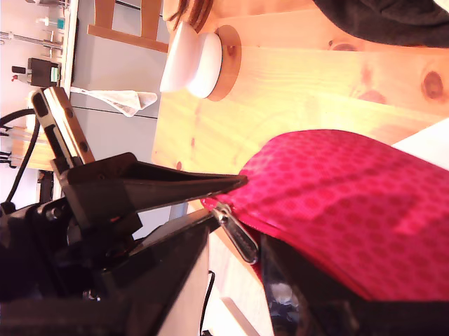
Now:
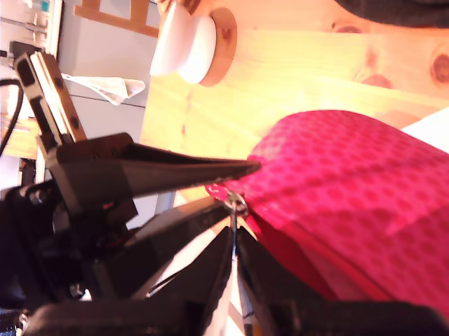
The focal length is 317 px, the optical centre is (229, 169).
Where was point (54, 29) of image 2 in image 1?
[69, 45]
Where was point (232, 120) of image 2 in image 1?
[238, 133]
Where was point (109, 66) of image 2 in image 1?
[123, 79]
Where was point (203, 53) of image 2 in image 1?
[209, 69]
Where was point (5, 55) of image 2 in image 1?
[23, 72]
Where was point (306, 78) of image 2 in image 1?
[307, 94]
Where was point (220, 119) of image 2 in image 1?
[227, 132]
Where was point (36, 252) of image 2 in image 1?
[53, 265]
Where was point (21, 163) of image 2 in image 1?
[39, 175]
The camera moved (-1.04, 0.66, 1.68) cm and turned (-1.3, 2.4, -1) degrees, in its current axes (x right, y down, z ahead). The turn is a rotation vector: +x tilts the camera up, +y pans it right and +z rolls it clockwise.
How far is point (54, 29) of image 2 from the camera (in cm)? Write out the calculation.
Match in image 1: (69, 45)
Lens distortion: small
With the camera's turn undone = (69, 45) rotated by (1.3, -2.4, 1) degrees = (53, 31)
Disparity in y = 31 - 29 = 2 px, too small to triangulate
Depth ≈ 185.4 cm
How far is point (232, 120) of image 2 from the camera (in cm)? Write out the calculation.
Match in image 1: (238, 133)
Lens distortion: small
With the camera's turn undone = (238, 133) rotated by (1.3, -2.4, 1) degrees = (225, 126)
Disparity in x = 225 - 232 = -7 px, too small to triangulate
Depth ≈ 49.9 cm
